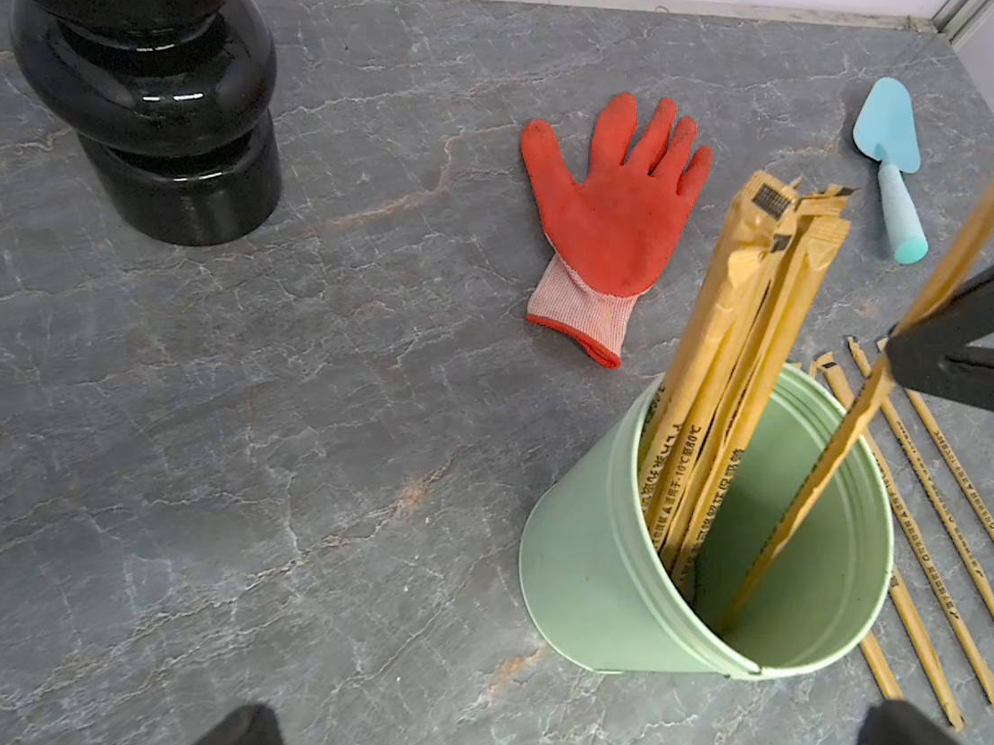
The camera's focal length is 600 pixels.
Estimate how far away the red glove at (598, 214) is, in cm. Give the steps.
Actual span ≈ 11.0 cm
Edges: (530, 183), (675, 250)
Apparent span = sqrt((675 - 530)^2 + (250 - 183)^2) = 160 px
Distance from the camera = focal length * actual span / apparent span = 600 * 11.0 / 160 = 41.2 cm
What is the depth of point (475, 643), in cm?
30.8
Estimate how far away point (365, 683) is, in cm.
28.8
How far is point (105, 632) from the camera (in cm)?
26.6
